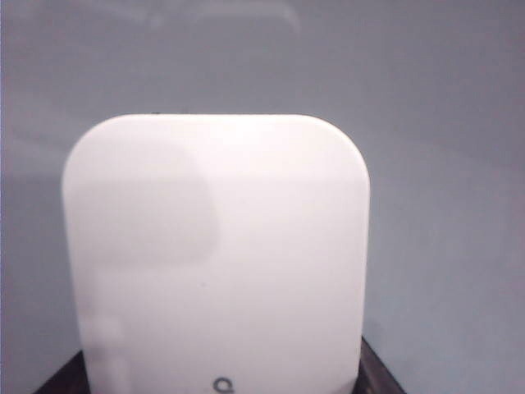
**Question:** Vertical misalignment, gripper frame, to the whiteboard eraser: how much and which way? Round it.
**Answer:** up 3 cm

